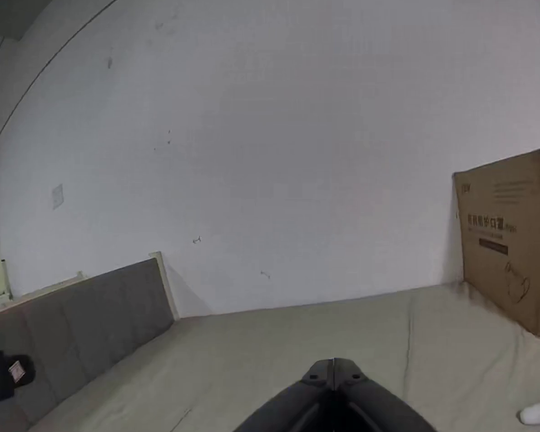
[request] What distance separates point column 286, row 404 from the camera?
[reply] 0.069 meters.
[request] Depth reading at point column 319, row 181?
[reply] 1.118 meters.
[request] When you look at this photo, can you tell me which of the two, point column 185, row 310 or point column 458, row 270, is positioned farther away from the camera that took it?
[reply] Point column 185, row 310.
[request] Measure the straight-line distance from point column 286, row 404 to point column 524, row 103.
[reply] 1.517 meters.
[request] Give me the depth of point column 412, row 136.
[reply] 0.986 meters.
[request] What distance separates point column 306, row 131 from the camera?
[reply] 1.128 meters.
[request] Looking at this photo, what's the depth of point column 524, row 103?
[reply] 0.753 meters.
